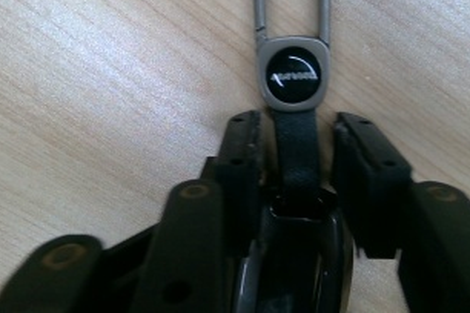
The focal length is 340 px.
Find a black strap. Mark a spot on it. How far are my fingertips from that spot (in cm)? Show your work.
Where the fingertips would meet: at (296, 148), depth ≈ 11.2 cm
Black strap: at (295, 128), depth ≈ 8.7 cm
Ahead = object depth - fingertip depth = 8.7 - 11.2 = -2.5 cm
Right of the fingertips ≈ -0.2 cm
Down from the fingertips ≈ -0.7 cm
Distance = √(ahead² + right² + down²) = √((-2.5)² + (-0.2)² + (-0.7)²) = 2.6 cm
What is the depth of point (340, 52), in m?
0.10
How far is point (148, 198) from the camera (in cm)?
11.7
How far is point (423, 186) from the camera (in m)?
0.07
